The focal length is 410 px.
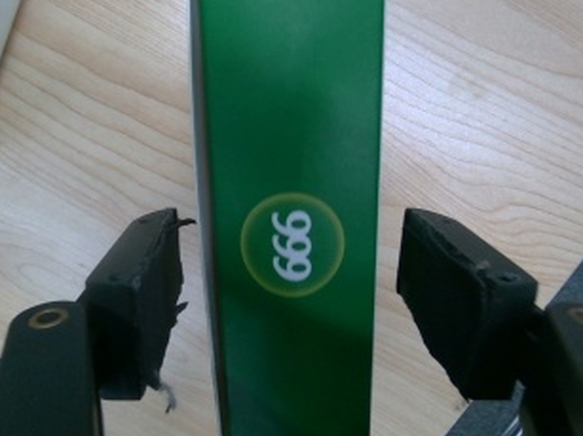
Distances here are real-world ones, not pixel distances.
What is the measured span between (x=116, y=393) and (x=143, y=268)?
0.023 meters

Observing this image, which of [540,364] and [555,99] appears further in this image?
[555,99]

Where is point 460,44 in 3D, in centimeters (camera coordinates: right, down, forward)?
(7.7, -8.0, 19.5)

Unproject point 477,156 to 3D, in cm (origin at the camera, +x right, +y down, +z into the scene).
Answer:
(8.9, -3.0, 20.6)

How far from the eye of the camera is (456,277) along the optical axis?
0.264ft

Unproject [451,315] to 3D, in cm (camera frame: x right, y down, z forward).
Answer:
(3.1, 1.9, 8.2)

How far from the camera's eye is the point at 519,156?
207mm

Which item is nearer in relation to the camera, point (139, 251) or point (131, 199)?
point (139, 251)

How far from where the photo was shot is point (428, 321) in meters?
0.091

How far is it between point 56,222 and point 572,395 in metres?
0.218

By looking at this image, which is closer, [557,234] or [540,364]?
[540,364]

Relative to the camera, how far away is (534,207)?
0.213 meters

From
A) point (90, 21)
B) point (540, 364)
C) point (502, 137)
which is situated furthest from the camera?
point (502, 137)

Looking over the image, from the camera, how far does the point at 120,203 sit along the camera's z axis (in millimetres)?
204

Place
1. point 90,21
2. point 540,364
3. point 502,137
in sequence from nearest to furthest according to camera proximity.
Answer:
point 540,364
point 90,21
point 502,137

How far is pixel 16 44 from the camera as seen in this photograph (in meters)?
0.185

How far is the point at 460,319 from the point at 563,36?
179 millimetres

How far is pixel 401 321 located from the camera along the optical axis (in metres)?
0.225

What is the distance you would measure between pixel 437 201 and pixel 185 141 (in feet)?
0.420

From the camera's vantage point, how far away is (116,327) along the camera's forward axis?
0.068m

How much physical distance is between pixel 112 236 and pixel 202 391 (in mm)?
101

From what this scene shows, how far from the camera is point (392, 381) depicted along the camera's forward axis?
0.232 m

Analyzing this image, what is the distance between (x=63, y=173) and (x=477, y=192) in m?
0.207
